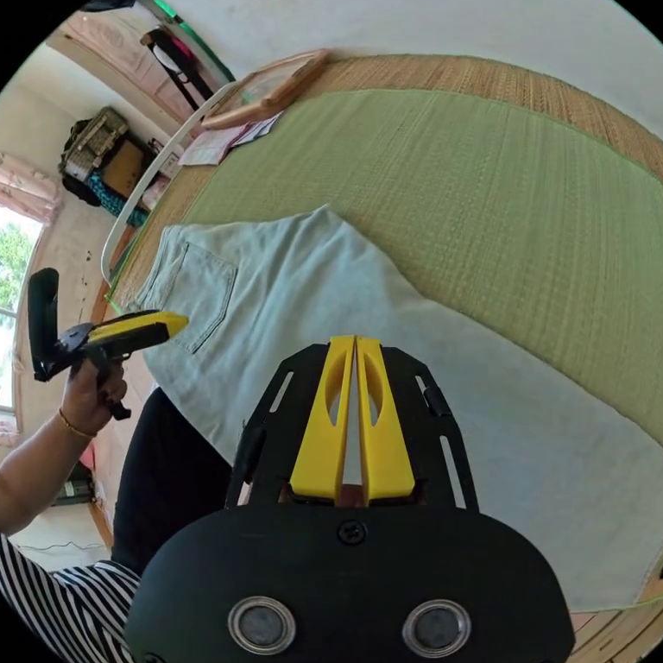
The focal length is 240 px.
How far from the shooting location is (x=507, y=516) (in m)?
0.181

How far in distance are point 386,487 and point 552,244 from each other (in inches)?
15.00

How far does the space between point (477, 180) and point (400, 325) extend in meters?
0.279

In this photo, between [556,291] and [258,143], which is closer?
[556,291]

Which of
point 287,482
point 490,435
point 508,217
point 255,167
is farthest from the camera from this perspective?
point 255,167

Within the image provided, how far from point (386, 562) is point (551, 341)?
0.318 meters

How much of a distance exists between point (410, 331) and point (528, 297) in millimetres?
165

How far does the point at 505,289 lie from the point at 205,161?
2.989 feet

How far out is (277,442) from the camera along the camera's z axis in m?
0.069

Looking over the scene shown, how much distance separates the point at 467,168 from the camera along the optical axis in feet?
1.019

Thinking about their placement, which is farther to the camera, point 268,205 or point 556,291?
point 268,205

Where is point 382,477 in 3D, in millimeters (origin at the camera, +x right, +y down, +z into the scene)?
(14, 41, 58)

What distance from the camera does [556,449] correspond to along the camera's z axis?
0.587ft

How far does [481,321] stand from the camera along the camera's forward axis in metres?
0.261

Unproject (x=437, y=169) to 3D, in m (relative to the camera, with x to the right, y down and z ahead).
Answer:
(0.171, -0.276, 0.332)

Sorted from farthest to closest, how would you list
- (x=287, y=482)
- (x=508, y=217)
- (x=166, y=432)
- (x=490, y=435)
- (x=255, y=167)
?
(x=255, y=167), (x=166, y=432), (x=508, y=217), (x=490, y=435), (x=287, y=482)

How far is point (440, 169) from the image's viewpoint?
1.080 ft

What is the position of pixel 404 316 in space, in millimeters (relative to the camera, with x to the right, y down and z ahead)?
(88, -19, 283)

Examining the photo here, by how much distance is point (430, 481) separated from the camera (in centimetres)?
5.6

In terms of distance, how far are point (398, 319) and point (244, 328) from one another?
9.69 inches

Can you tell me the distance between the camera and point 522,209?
263 millimetres

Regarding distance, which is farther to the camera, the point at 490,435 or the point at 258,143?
the point at 258,143

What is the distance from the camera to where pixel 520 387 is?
215mm
